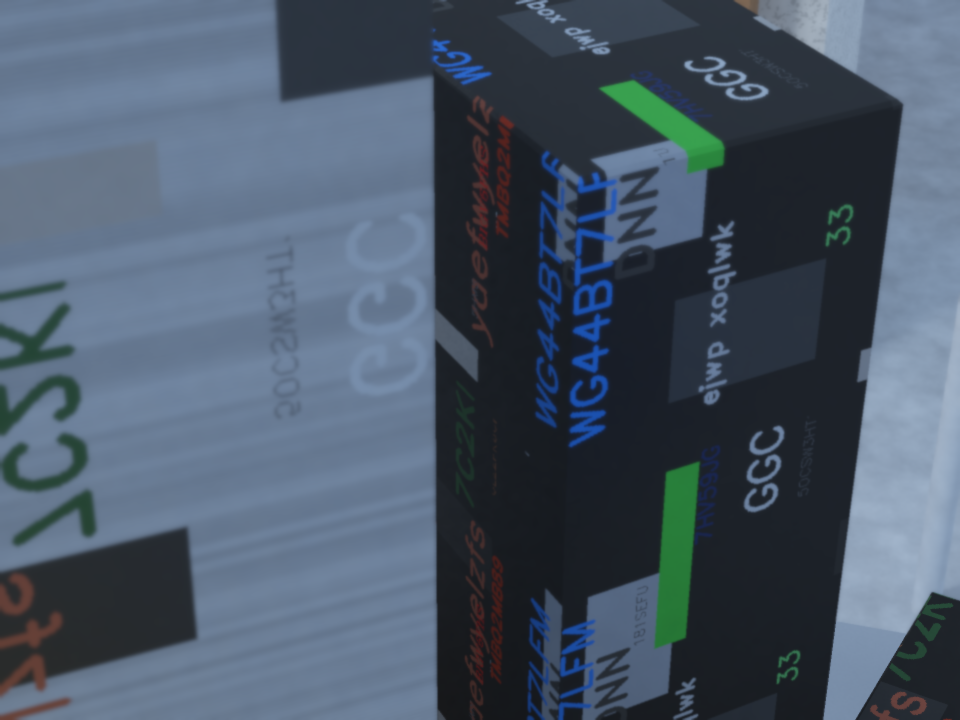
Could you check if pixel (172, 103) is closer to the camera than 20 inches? yes
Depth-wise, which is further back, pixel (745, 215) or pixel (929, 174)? pixel (929, 174)
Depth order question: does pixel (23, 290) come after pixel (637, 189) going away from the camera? no
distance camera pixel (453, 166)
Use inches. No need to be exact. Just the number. 14
